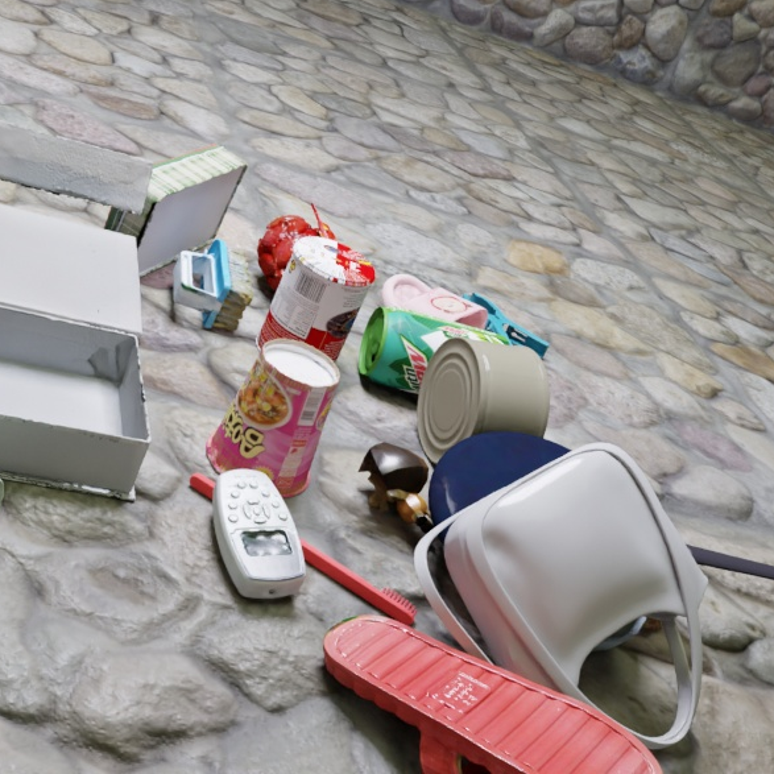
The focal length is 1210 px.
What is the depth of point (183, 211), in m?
1.273
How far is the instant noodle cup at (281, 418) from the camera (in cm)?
103.2
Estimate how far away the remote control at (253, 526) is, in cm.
93.3
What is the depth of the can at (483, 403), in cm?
116.1
